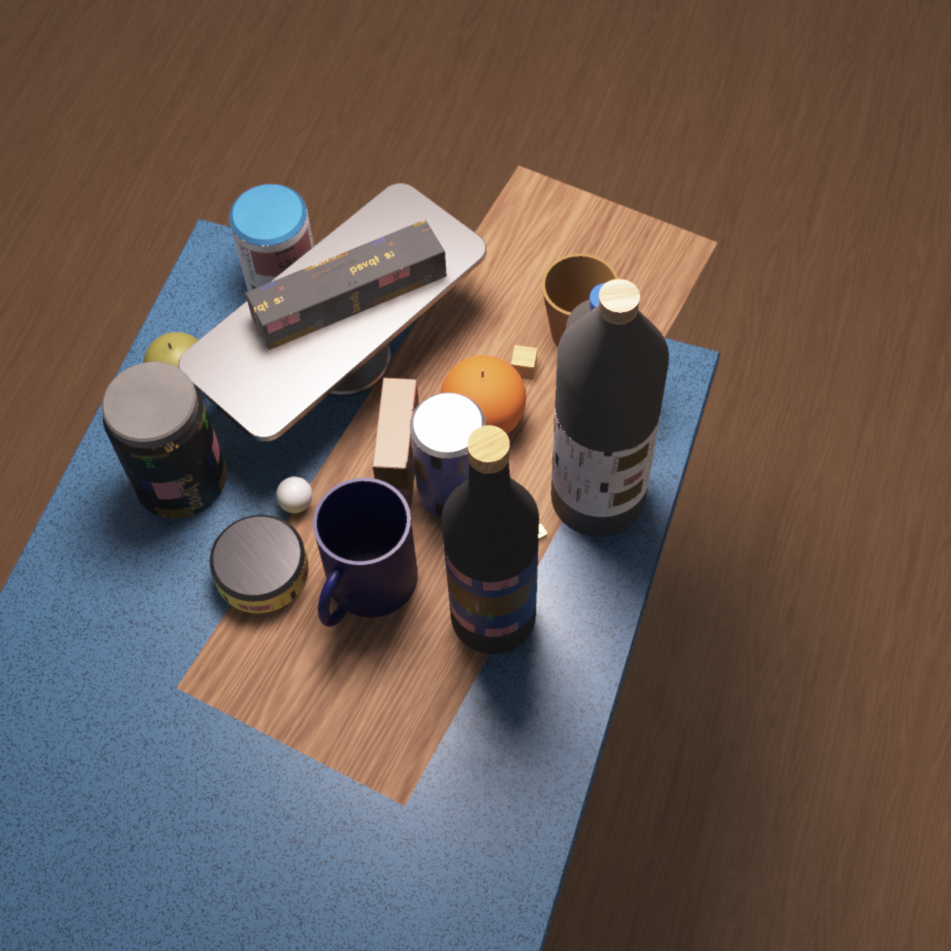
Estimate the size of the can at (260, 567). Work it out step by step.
True span ≈ 8.8 cm
Edges: (241, 518), (277, 608)
Apparent span = sqrt((277 - 241)^2 + (608 - 518)^2) = 97 px
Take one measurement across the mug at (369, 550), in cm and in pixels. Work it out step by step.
True span ≈ 8.1 cm
Edges: (320, 553), (414, 548)
Apparent span = sqrt((414 - 320)^2 + (553 - 548)^2) = 94 px
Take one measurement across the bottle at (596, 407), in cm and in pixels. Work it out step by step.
True span ≈ 8.6 cm
Edges: (554, 405), (660, 411)
Apparent span = sqrt((660 - 554)^2 + (411 - 405)^2) = 106 px
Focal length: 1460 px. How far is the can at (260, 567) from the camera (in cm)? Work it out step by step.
Distance = focal length * true span / apparent span = 1460 * 8.8 / 97 = 132.5 cm
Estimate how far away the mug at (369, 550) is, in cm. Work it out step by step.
Distance = focal length * true span / apparent span = 1460 * 8.1 / 94 = 125.8 cm
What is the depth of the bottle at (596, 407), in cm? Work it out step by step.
Distance = focal length * true span / apparent span = 1460 * 8.6 / 106 = 118.5 cm
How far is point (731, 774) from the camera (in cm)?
207.4
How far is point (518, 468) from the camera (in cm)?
136.7
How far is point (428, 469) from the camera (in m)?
1.266
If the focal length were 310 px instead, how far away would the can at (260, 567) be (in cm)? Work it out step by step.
Distance = focal length * true span / apparent span = 310 * 8.8 / 97 = 28.1 cm
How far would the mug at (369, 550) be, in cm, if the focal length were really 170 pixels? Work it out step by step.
Distance = focal length * true span / apparent span = 170 * 8.1 / 94 = 14.6 cm
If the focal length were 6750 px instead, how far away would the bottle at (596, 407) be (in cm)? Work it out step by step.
Distance = focal length * true span / apparent span = 6750 * 8.6 / 106 = 547.6 cm
